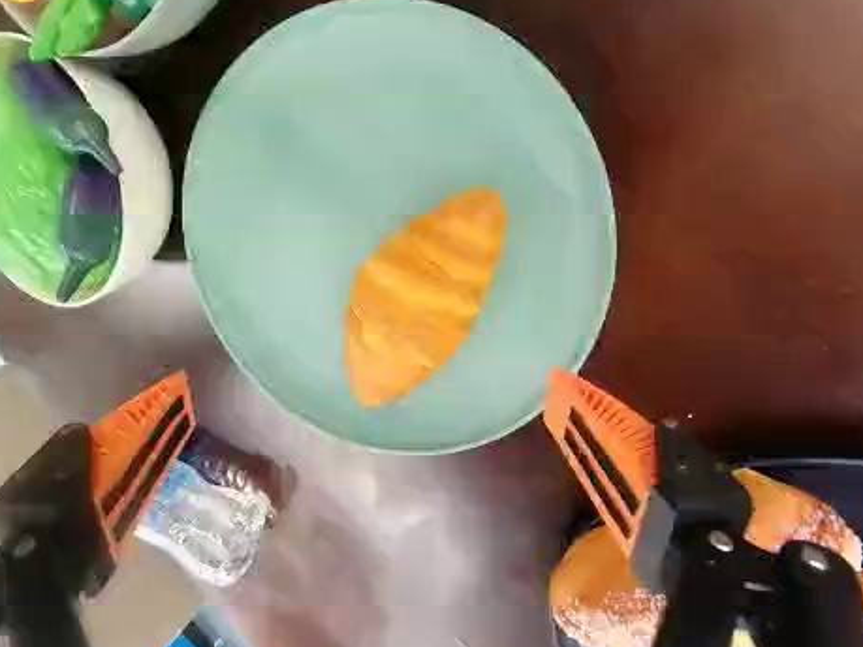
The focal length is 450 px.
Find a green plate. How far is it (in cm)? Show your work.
Position in the image: (313, 108)
Edges: (183, 225), (615, 225)
Size in pixels = 615 - 183 = 432 px
Real size ~ 25.2 cm
Depth = focal length * real size / size in pixels = 450 * 25.2 / 432 = 26.2 cm
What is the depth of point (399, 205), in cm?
25.3
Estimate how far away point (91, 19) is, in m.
0.227
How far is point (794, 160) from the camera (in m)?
0.187
